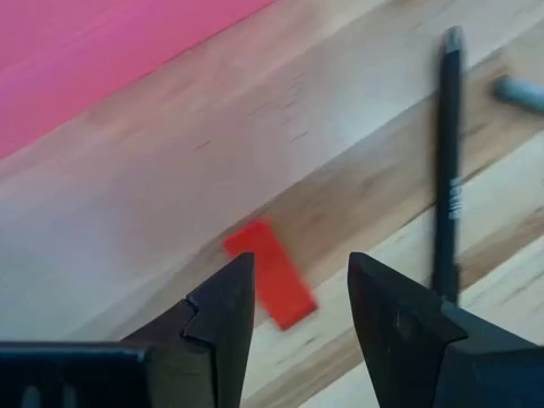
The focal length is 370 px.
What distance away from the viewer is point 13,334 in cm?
15.2

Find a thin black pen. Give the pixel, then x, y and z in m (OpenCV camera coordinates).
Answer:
(448,170), at (0.078, -0.015, 0.161)

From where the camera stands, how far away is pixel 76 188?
149 millimetres

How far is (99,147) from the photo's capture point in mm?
149

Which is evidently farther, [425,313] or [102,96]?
[102,96]

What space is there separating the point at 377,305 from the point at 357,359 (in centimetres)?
10.2

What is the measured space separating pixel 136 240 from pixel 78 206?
0.03 metres

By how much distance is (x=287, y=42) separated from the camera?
0.504ft

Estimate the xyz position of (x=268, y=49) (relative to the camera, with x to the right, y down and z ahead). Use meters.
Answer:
(-0.002, -0.064, 0.153)

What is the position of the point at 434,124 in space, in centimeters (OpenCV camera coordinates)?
(7.3, -3.6, 16.4)

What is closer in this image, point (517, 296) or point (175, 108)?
point (175, 108)

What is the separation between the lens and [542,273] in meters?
0.18

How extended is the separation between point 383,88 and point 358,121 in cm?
1.8

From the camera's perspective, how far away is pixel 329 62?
0.16 m

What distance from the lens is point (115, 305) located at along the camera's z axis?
15.6 cm

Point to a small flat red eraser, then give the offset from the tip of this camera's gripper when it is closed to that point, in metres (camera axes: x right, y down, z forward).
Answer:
[271, 273], offset (-0.011, 0.011, 0.052)

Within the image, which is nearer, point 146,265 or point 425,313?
point 425,313

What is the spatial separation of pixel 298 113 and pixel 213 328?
0.11 meters

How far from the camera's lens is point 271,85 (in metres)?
0.15
